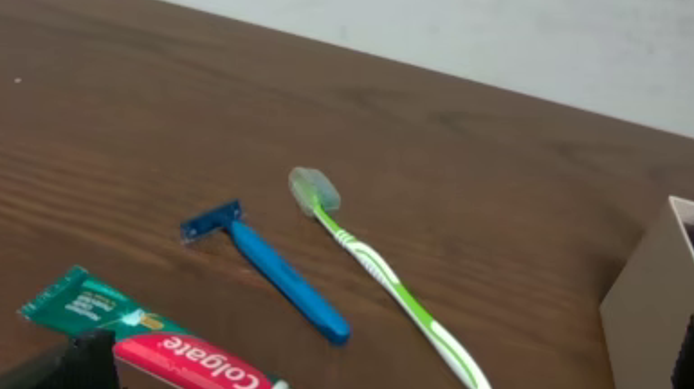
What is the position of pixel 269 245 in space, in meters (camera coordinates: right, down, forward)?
(-0.042, 0.028, 0.333)

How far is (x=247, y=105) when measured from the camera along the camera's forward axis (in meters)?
0.480

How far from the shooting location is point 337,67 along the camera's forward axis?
571 mm

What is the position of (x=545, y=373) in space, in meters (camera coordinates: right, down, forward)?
(0.108, 0.097, 0.319)

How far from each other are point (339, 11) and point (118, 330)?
0.417m

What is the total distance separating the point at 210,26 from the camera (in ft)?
1.927

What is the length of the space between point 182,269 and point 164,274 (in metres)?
0.010

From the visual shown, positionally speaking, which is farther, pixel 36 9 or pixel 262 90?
pixel 36 9

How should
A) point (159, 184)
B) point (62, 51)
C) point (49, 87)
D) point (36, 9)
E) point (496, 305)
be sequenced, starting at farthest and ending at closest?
point (36, 9) > point (62, 51) > point (49, 87) > point (159, 184) > point (496, 305)

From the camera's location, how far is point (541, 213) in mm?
440

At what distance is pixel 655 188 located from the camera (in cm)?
50.7

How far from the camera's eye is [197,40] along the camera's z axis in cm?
55.5

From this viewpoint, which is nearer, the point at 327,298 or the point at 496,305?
the point at 327,298

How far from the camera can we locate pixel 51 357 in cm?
8.5

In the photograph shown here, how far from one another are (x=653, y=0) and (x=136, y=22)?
0.499 meters

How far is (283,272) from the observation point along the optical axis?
32.0cm

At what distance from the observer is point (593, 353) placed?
33.6cm

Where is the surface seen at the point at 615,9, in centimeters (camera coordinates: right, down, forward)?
(26.5, -18.1, 54.6)

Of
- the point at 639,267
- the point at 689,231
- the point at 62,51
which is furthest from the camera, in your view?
the point at 62,51

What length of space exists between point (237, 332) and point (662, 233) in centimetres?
23.0

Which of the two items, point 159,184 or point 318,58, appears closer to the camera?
point 159,184

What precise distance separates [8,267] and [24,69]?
212 mm

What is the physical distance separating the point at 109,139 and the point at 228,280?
0.149 meters
